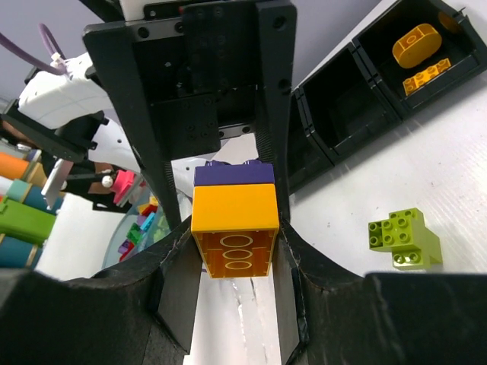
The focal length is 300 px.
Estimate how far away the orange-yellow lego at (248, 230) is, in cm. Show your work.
Real span ≈ 3.2 cm
Edge pixels: (193, 232), (278, 229)
Apparent span = sqrt((278 - 193)^2 + (232 - 229)^2) = 85 px
Distance from the camera = focal length * real span / apparent span = 300 * 3.2 / 85 = 11.3 cm
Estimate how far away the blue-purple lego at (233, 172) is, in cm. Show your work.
Real span ≈ 3.1 cm
Edge pixels: (194, 174), (273, 172)
Apparent span = sqrt((273 - 194)^2 + (174 - 172)^2) = 79 px
Distance from the camera = focal length * real span / apparent span = 300 * 3.1 / 79 = 11.8 cm
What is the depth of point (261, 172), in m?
0.119
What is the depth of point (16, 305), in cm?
3.3
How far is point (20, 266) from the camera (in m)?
2.059
